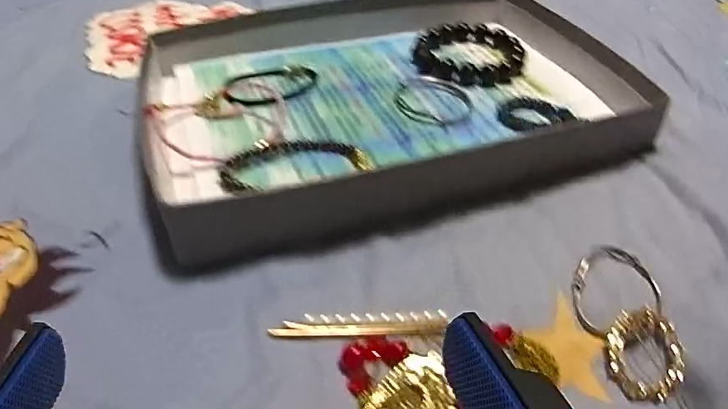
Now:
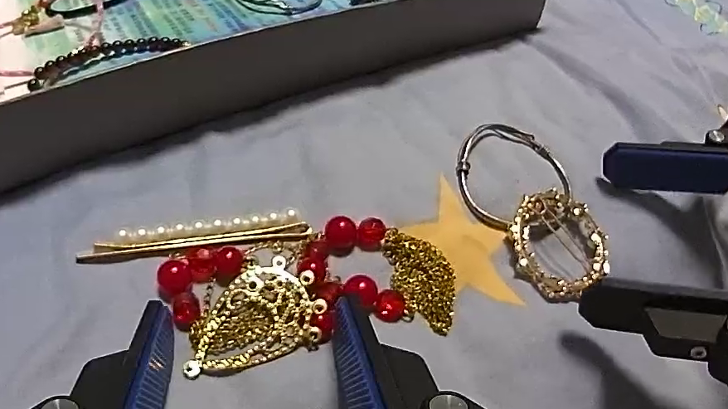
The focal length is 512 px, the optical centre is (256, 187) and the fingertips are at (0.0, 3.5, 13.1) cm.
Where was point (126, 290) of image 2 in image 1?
[309, 364]
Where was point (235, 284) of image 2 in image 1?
[397, 367]
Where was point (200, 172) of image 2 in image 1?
[371, 273]
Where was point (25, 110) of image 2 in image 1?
[231, 207]
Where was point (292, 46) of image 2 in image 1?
[451, 170]
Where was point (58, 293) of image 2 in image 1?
[250, 359]
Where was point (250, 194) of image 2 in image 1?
[411, 295]
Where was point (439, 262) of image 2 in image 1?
[550, 362]
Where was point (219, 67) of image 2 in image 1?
[392, 185]
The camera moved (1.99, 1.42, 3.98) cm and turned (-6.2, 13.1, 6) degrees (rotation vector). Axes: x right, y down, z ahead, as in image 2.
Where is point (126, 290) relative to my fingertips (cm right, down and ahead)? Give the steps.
Match in image 1: (309, 364)
Lens distortion: too large to triangulate
Depth by eye ≈ 13.4 cm
Right of the camera = (x − centre x) × depth ÷ focal length = (126 − 256) × 13.4 ÷ 512 = -3.4 cm
Down from the camera = (y − centre y) × depth ÷ focal length = (290 − 187) × 13.4 ÷ 512 = 2.7 cm
Offset = (right, down, depth) − fingertips = (-3.4, 2.7, 13.4) − (0.0, 3.5, 13.1) = (-3.4, -0.8, 0.3) cm
Would closing now pinch that exact spot? maybe
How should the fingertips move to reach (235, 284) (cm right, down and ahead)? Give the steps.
Match in image 1: (397, 367)
Lens distortion: too large to triangulate
Depth by eye ≈ 13.1 cm
Right of the camera = (x − centre x) × depth ÷ focal length = (235 − 256) × 13.1 ÷ 512 = -0.5 cm
Down from the camera = (y − centre y) × depth ÷ focal length = (284 − 187) × 13.1 ÷ 512 = 2.5 cm
Offset = (right, down, depth) − fingertips = (-0.5, 2.5, 13.1) − (0.0, 3.5, 13.1) = (-0.5, -1.0, 0.0) cm
Would closing now pinch that exact spot? yes
